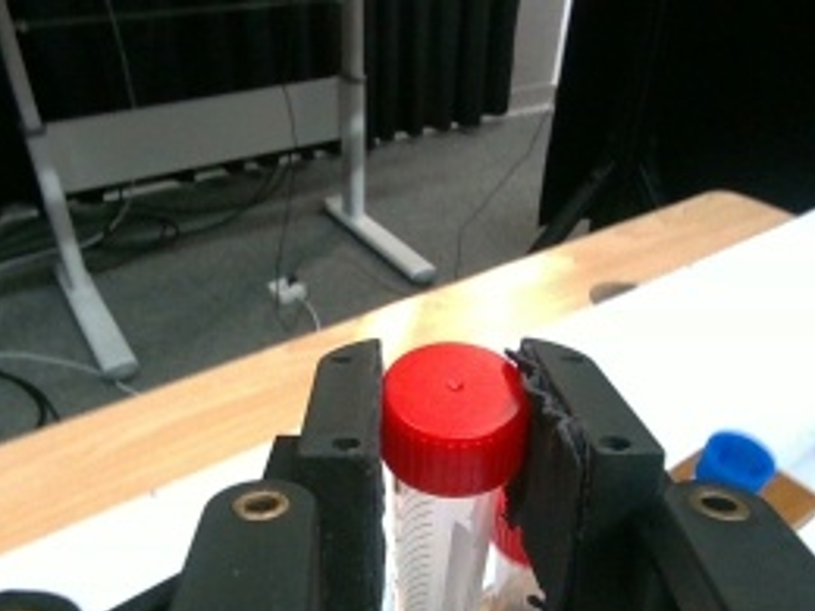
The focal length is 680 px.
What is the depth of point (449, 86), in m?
2.372
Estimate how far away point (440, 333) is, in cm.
45.4
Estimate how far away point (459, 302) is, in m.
0.485
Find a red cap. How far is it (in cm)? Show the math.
Position in the image: (452, 393)
Endpoints: (454, 346), (454, 496)
Size in the image = 496 - 346 = 150 px
Real size: about 2.0 cm
Depth = focal length * real size / size in the image = 680 * 2.0 / 150 = 9.1 cm
